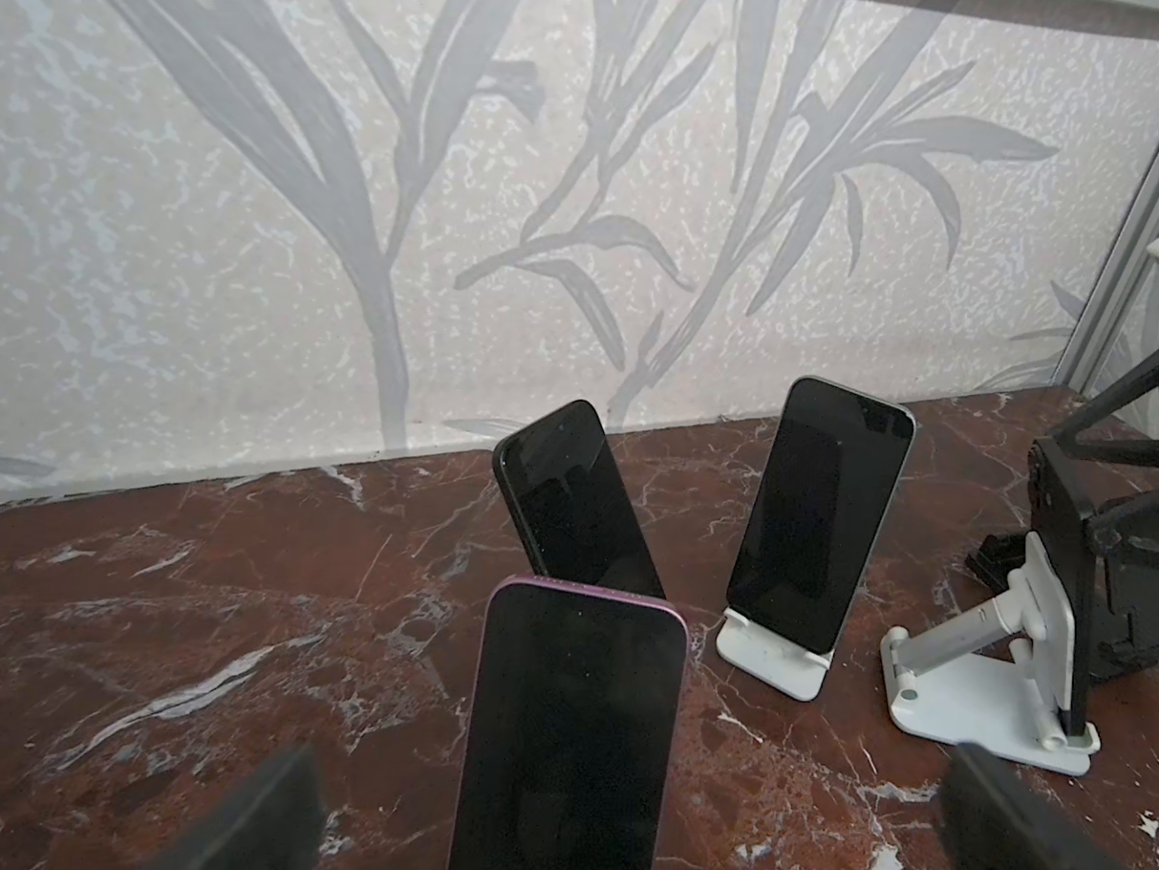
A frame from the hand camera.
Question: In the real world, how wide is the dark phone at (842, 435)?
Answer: Probably around 6.9 cm.

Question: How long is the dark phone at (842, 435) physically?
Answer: around 14.3 cm

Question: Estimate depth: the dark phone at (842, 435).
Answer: Roughly 36.1 cm from the viewpoint.

